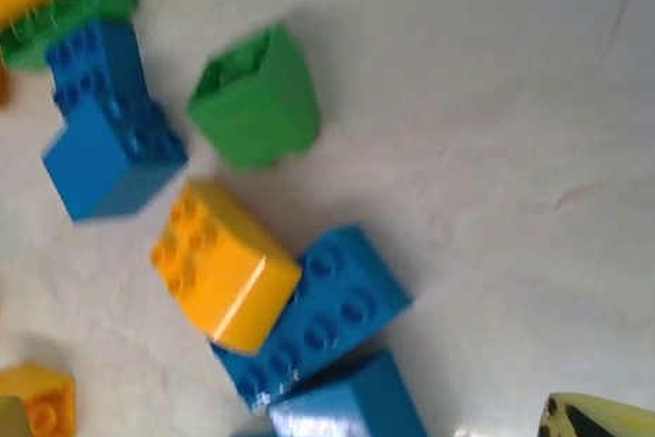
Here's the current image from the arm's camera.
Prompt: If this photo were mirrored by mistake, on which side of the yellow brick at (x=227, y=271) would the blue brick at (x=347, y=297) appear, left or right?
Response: Left

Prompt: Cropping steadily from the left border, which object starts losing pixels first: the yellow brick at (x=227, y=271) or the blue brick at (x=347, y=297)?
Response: The yellow brick

